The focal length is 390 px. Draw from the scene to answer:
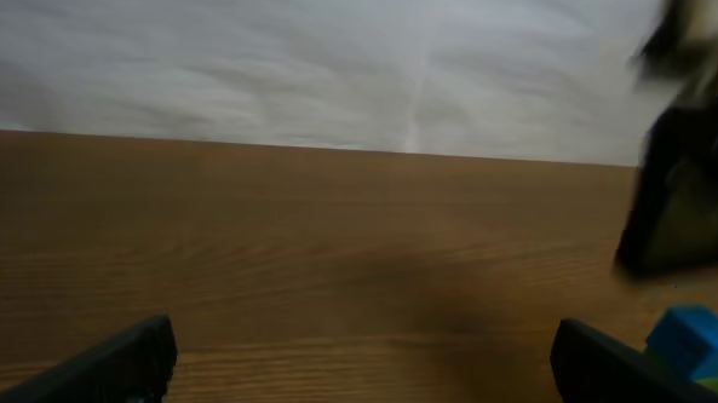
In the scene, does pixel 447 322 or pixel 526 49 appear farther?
pixel 526 49

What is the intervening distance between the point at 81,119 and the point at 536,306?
0.631 metres

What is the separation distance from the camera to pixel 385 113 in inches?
25.44

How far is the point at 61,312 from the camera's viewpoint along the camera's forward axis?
0.295m

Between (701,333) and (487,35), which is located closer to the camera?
(701,333)

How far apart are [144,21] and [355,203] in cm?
36.2

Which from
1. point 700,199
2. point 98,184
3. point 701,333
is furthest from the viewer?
point 98,184

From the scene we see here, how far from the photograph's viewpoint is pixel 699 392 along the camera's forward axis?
0.208ft

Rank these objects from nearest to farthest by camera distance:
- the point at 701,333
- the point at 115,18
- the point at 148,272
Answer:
the point at 701,333
the point at 148,272
the point at 115,18

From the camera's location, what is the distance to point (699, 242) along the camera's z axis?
0.568ft

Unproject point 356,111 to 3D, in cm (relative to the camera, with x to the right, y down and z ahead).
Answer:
(-0.4, -14.5, 63.4)

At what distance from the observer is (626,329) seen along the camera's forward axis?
14.73 inches

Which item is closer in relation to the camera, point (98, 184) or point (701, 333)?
point (701, 333)

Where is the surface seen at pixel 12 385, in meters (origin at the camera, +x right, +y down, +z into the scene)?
(-0.216, 0.115, 0.244)

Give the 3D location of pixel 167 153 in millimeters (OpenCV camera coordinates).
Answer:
(-269, -68, 548)

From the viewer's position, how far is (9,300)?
29.7 cm

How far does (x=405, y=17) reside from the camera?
0.570 m

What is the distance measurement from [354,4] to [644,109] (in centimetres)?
60.3

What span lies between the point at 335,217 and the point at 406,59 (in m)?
0.291

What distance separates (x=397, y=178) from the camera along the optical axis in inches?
23.32

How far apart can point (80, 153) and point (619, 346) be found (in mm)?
608

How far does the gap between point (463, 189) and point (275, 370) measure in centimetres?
40.5

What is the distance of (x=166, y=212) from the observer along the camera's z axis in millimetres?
427
